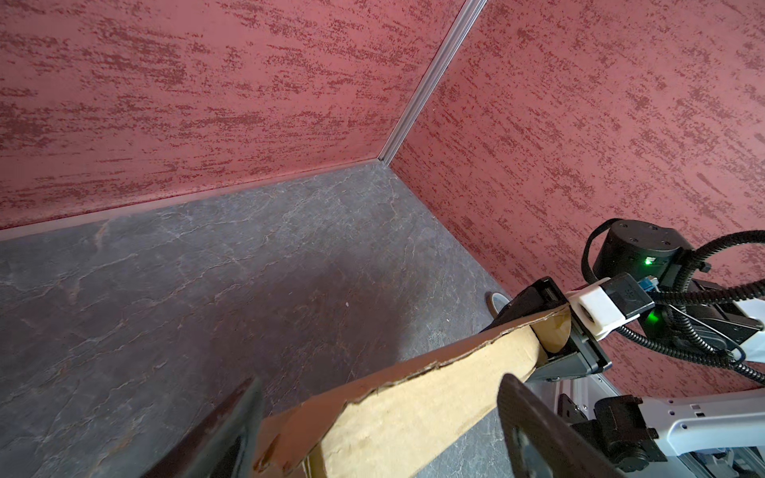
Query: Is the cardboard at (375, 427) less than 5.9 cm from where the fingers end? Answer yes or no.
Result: no
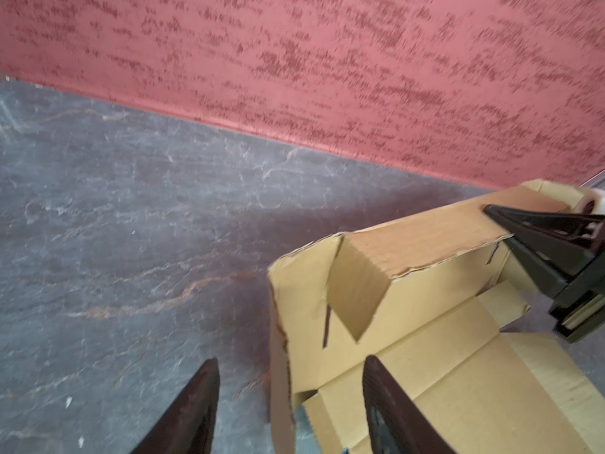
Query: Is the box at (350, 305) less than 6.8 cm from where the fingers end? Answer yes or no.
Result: no
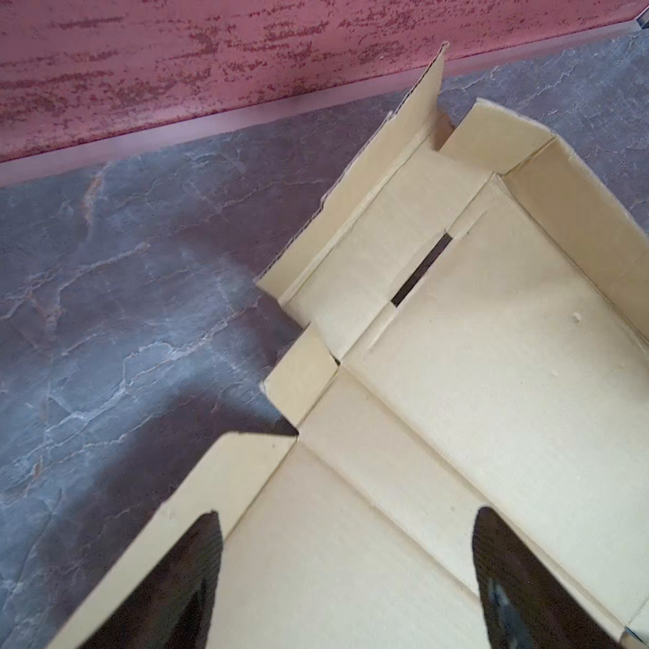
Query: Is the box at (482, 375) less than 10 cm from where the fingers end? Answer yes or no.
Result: no
